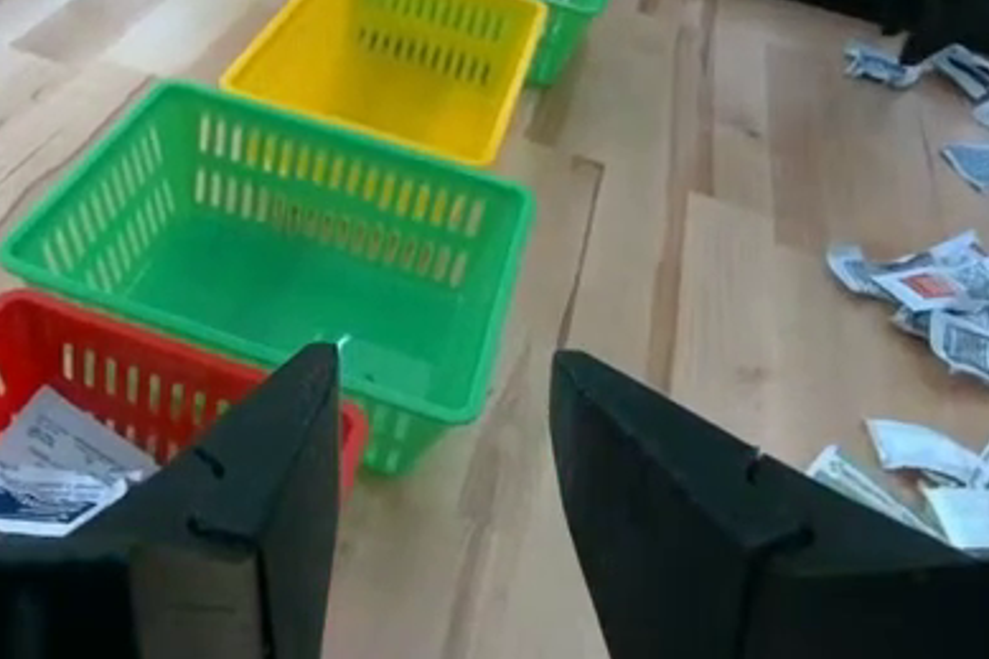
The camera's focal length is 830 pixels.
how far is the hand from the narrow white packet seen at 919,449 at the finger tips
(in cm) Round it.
28cm
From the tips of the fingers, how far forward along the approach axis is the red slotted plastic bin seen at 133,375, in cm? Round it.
12cm
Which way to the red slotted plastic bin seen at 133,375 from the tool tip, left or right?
left
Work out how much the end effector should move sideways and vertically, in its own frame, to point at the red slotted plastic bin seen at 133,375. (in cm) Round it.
left: 8cm, then down: 6cm
